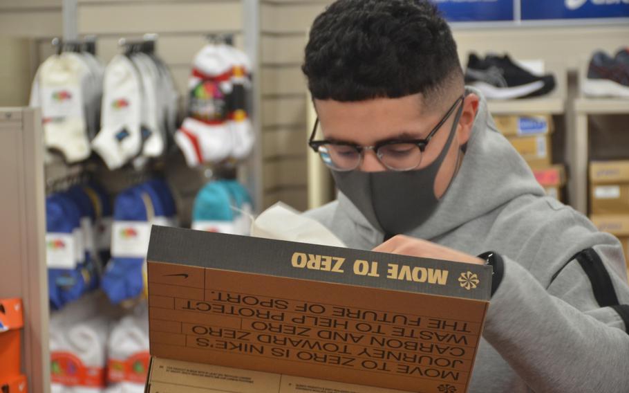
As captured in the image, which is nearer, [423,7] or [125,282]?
[423,7]

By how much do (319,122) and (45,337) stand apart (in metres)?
0.64

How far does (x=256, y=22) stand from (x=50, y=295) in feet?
5.47

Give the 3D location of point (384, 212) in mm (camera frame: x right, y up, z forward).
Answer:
(132, -29, 1473)

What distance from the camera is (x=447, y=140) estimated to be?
1.45 m

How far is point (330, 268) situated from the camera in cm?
89

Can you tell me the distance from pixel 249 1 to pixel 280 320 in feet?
10.8

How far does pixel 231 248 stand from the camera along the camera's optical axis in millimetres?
909

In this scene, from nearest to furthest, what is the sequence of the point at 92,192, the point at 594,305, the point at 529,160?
the point at 594,305 < the point at 529,160 < the point at 92,192

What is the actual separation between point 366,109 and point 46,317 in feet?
2.28

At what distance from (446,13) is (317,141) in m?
2.41

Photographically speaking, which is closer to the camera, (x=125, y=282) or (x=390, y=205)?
(x=390, y=205)

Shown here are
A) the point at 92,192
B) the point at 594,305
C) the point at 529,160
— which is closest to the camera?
the point at 594,305

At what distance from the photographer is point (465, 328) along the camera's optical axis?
0.88m

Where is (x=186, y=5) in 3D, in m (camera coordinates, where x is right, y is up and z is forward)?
(-0.67, 1.01, 4.15)

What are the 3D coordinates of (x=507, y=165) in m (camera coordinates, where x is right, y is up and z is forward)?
(0.37, 0.06, 1.50)

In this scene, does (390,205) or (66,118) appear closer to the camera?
(390,205)

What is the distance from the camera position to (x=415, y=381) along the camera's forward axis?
939 millimetres

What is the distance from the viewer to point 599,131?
349 cm

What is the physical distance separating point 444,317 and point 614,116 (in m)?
2.87

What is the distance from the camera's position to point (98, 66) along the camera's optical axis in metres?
3.88

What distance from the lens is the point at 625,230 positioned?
309 centimetres

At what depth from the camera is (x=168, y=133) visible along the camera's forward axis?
3.83 m
